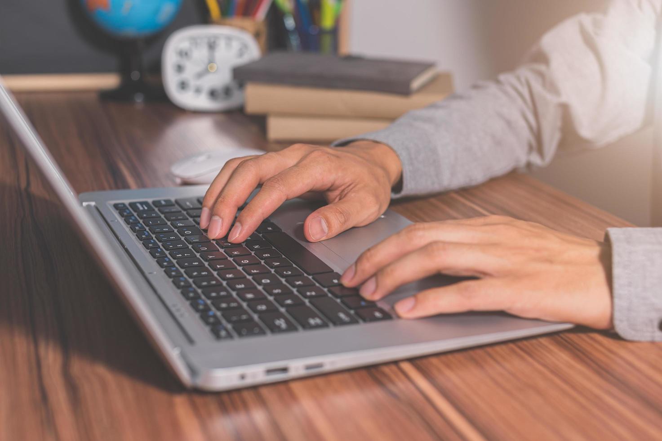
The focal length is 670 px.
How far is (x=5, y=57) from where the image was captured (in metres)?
1.50

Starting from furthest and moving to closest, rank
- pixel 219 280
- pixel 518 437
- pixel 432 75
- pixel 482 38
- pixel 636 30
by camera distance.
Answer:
pixel 482 38 > pixel 432 75 > pixel 636 30 > pixel 219 280 > pixel 518 437

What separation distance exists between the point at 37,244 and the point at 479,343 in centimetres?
44

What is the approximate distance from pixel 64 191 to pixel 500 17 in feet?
5.22

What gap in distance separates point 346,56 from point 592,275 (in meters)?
0.85

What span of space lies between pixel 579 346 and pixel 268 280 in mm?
249

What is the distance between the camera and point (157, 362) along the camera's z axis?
1.53 feet

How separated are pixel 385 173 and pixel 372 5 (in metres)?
1.27

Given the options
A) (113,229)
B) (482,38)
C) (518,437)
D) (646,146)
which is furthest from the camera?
(482,38)

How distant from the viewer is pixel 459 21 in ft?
6.23

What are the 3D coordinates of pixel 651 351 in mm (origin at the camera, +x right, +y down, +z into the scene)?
(249, 102, 525)

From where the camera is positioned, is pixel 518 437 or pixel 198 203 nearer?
pixel 518 437

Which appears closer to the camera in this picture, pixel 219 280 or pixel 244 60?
pixel 219 280

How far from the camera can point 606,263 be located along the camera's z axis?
56cm

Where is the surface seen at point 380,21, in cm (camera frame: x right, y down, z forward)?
(14, -58, 197)

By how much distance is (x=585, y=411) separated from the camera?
1.45ft

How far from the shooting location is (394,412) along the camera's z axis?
16.7 inches

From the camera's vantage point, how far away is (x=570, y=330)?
55 centimetres

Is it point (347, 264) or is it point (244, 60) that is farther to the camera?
point (244, 60)

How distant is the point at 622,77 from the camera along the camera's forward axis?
101 centimetres

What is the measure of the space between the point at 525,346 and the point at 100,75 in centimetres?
129

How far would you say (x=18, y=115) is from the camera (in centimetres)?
43

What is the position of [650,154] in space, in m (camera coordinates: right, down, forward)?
(0.70, -0.14, 1.48)
